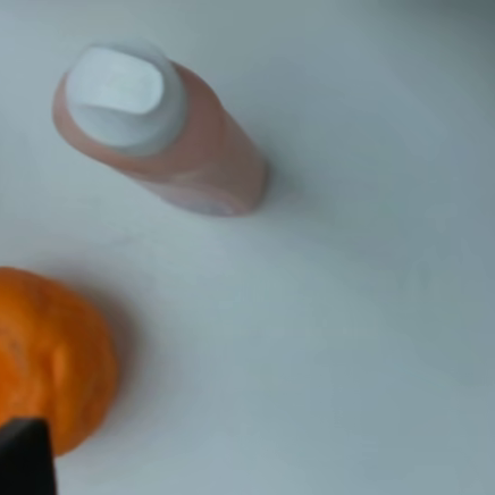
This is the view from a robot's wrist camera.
Current distance from fingertips to the pink bottle? Answer: Estimated at 88 millimetres.
